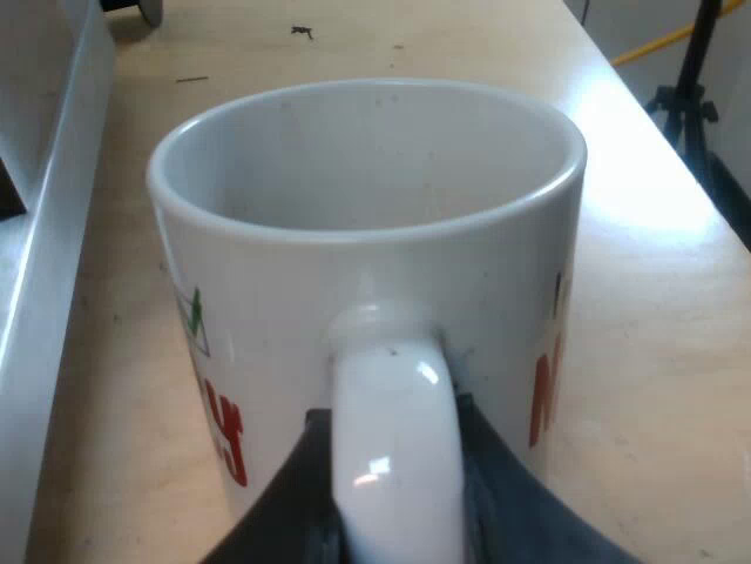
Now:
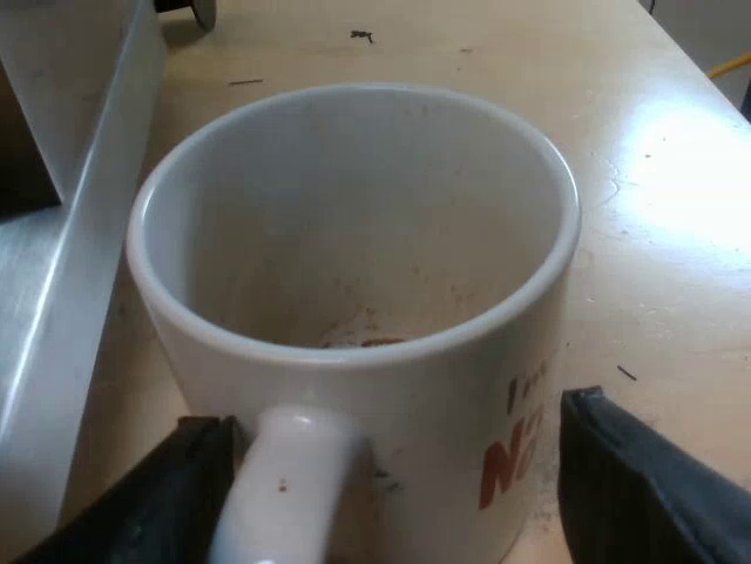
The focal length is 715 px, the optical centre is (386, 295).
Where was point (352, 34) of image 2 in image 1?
[293, 30]
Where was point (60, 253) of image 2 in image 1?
[28, 256]
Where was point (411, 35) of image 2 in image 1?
[349, 31]
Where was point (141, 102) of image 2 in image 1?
[93, 107]
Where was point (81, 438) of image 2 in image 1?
[53, 417]
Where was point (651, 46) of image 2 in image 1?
[569, 42]
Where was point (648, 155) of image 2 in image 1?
hidden
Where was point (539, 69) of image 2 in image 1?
[466, 65]
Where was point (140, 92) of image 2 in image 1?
[92, 97]
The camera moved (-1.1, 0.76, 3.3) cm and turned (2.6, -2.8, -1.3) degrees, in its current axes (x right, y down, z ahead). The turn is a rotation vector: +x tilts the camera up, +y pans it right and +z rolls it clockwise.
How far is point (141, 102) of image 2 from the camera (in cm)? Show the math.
Match in image 1: (93, 107)
Lens distortion: small
With the camera's turn undone = (93, 107) rotated by (-2.6, 2.8, 1.3) degrees = (140, 138)
Disparity in y = 138 - 102 = 36 px
Pixels from centre = 138 - 295 = -157 px
Depth = (focal length × move down - pixels from centre × move ahead) / disparity = (715 × 0.76 - (-157) × 3.3) / 36 = (543.4 - (-518.1)) / 36 = 1061.5 / 36 = 29.5 cm
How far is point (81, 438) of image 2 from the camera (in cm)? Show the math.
Match in image 1: (53, 417)
Lens distortion: small
With the camera's turn undone = (53, 417) rotated by (-2.6, 2.8, 1.3) degrees = (89, 441)
Disparity in x = 89 - 81 = 8 px, too small to triangulate
Estimated depth ≈ 21.1 cm
